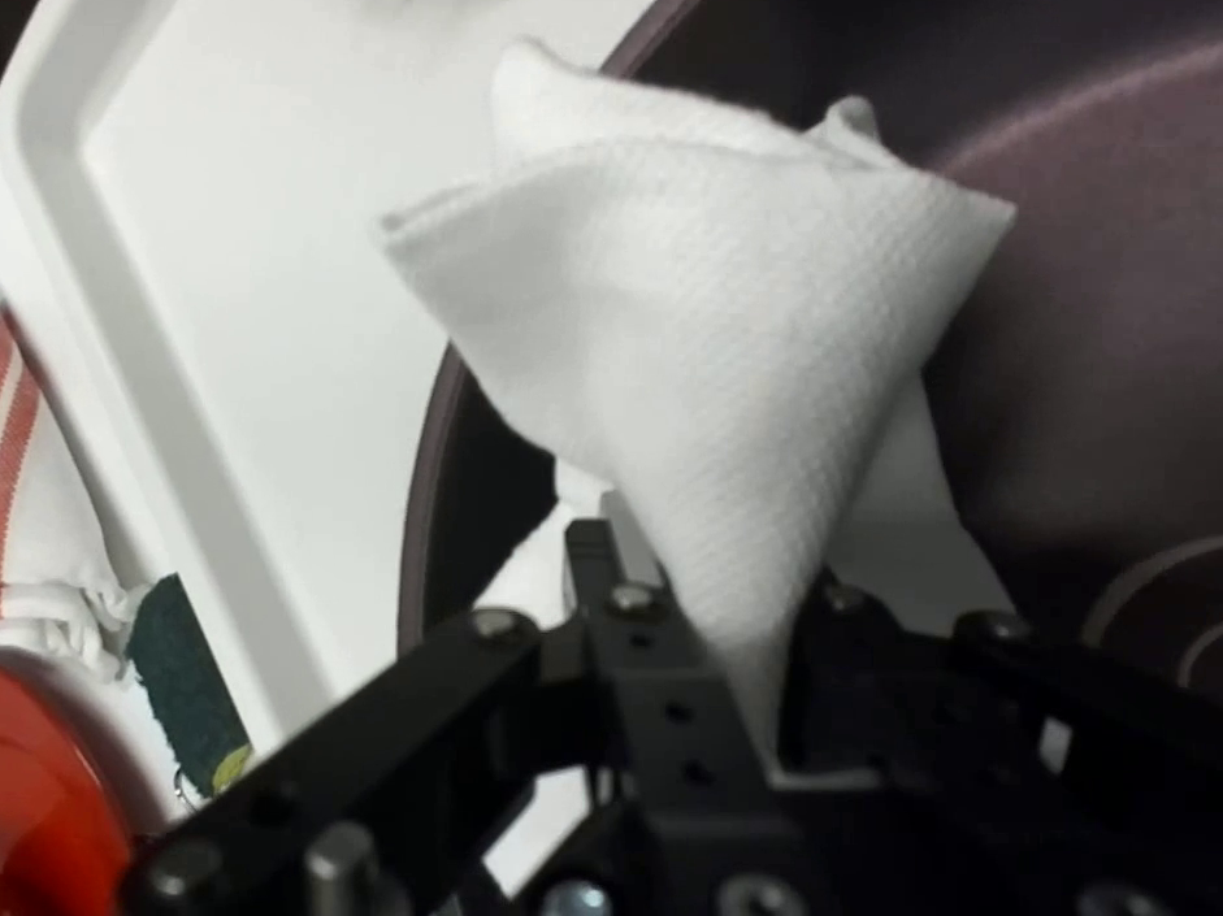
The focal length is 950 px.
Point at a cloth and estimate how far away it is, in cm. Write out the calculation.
Position in the image: (692, 281)
Endpoints: (383, 246), (868, 456)
Apparent size = √((868 − 383)² + (456 − 246)²) = 529 px
Real size ≈ 7.4 cm
Depth = focal length × real size ÷ apparent size = 950 × 7.4 ÷ 529 = 13.3 cm
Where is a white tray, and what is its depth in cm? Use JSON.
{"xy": [235, 114], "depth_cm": 32.3}
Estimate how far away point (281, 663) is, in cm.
29.3
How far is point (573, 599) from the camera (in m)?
0.141
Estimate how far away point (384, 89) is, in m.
0.285
